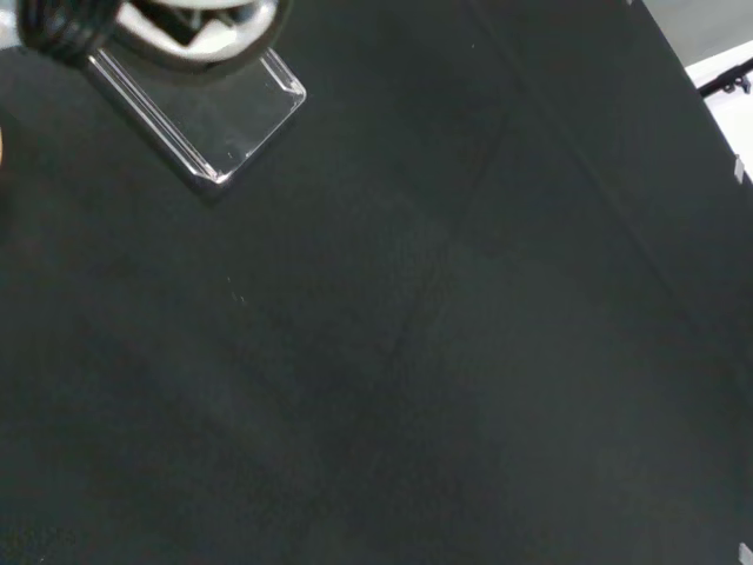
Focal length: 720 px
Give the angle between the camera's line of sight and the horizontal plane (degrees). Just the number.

45

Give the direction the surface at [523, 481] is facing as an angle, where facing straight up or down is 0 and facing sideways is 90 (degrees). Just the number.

0

